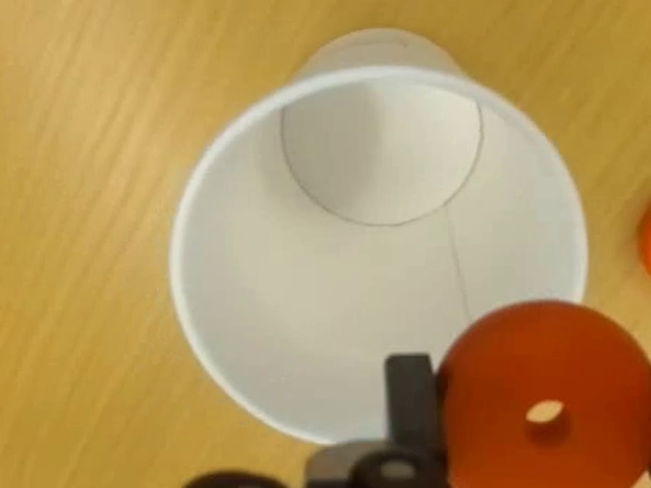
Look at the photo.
distance camera the spot at pixel (66, 291)
Answer:
Around 34.3 cm
Which is nearer in depth, the spot at pixel (513, 376) or the spot at pixel (137, 93)?
Answer:
The spot at pixel (513, 376)
the spot at pixel (130, 213) further from lens than the spot at pixel (369, 410)
Answer:
Yes
